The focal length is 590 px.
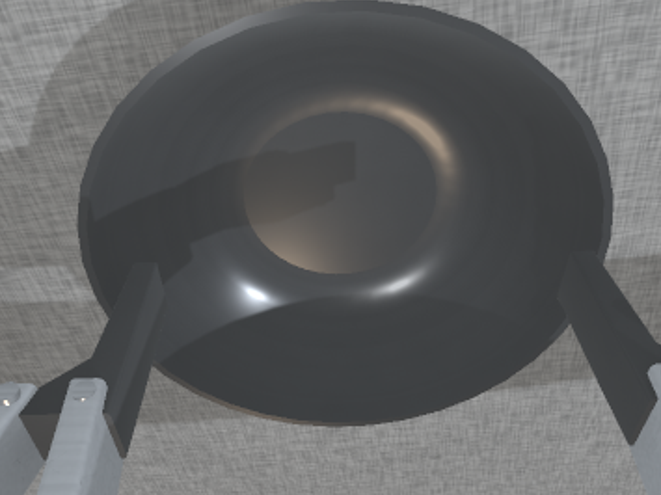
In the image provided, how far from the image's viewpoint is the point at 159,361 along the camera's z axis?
23.0 centimetres

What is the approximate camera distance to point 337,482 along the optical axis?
1.202 ft

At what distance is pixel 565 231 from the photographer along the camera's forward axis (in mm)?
210

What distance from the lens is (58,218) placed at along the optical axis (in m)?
0.243

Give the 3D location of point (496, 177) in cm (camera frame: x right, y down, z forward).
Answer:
(6.2, -2.6, 22.0)

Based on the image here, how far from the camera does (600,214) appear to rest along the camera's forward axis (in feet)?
0.631

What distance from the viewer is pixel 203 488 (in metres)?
0.367

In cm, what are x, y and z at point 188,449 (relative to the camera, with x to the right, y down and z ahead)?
(-8.1, 11.6, 34.2)

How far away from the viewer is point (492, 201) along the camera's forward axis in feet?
0.748

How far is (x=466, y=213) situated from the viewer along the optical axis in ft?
0.778
